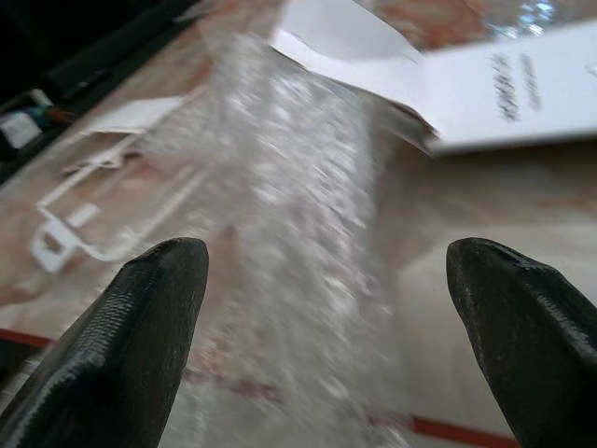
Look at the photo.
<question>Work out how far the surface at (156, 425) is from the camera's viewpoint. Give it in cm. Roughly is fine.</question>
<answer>7</answer>
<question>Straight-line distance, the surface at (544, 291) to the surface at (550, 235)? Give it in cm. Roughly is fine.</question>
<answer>8</answer>
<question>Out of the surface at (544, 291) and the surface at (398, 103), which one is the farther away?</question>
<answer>surface at (398, 103)</answer>
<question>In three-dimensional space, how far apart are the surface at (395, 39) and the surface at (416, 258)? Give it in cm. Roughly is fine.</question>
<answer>11</answer>
